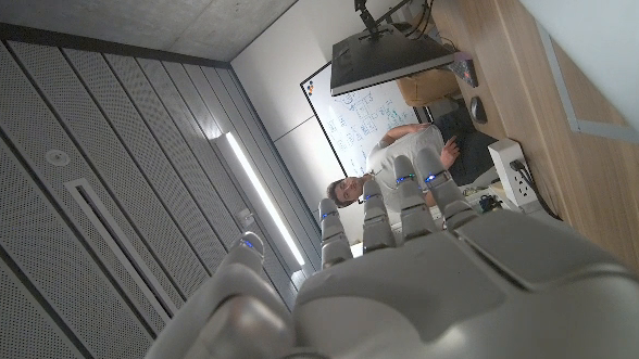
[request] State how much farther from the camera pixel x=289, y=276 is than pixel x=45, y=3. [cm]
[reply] 85
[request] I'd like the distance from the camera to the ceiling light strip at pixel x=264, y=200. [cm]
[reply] 193
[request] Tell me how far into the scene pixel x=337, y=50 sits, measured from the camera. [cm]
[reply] 109
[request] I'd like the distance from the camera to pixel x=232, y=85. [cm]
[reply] 239
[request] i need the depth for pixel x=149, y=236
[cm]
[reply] 123
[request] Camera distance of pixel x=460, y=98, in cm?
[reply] 173
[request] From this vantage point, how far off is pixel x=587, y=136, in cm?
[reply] 32
